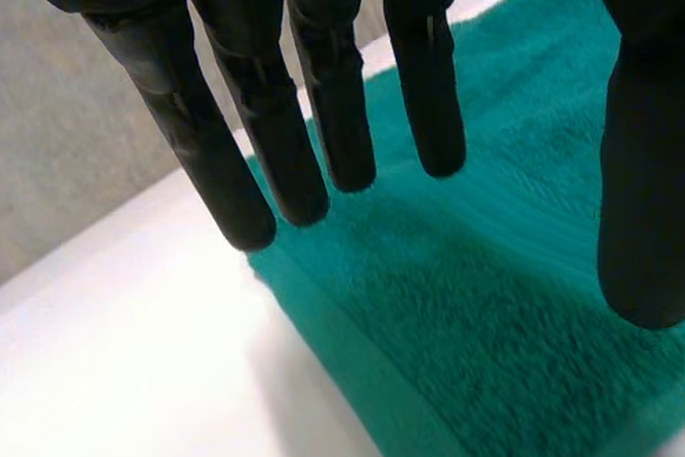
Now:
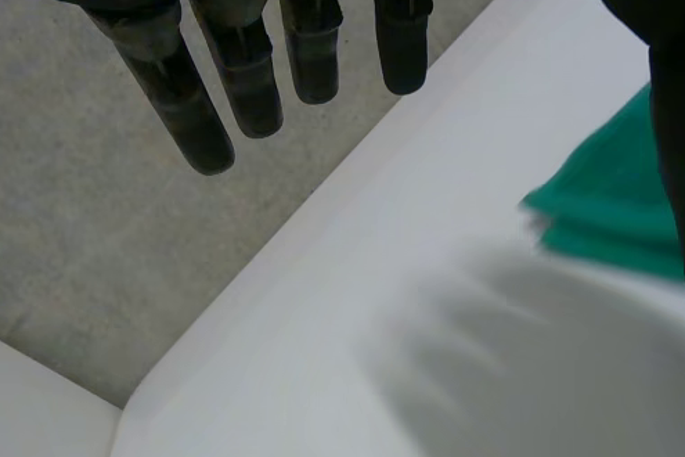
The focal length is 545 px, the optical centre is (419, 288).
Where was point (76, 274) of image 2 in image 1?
out of view
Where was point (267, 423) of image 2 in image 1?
[106, 336]
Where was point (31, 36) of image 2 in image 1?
out of view
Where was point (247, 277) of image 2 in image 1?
[131, 207]
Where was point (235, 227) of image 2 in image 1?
[131, 155]
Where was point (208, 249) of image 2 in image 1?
[95, 170]
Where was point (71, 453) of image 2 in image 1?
out of view
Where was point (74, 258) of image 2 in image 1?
out of view
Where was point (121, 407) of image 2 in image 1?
out of view
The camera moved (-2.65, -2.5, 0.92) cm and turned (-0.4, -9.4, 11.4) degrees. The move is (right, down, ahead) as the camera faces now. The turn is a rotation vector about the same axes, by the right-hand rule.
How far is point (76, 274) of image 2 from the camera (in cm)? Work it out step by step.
In image 1: out of view, so can't triangulate
Estimated depth ≈ 57.8 cm
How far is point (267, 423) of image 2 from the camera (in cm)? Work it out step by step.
In image 1: (106, 336)
Lens distortion: small
Without the rotation = (106, 336) rotated by (0.4, 9.4, -11.4) degrees = (229, 377)
Disparity in y = 377 − 423 = -46 px
Pixels from centre = 377 − 288 = 89 px
Depth = (focal length × move down − pixels from centre × move ahead) / disparity = (545 × (-2.5) − 89 × 0.92) / (-46) = (-1362.5 − 81.88) / (-46) = -1444.38 / (-46) = 31.4 cm
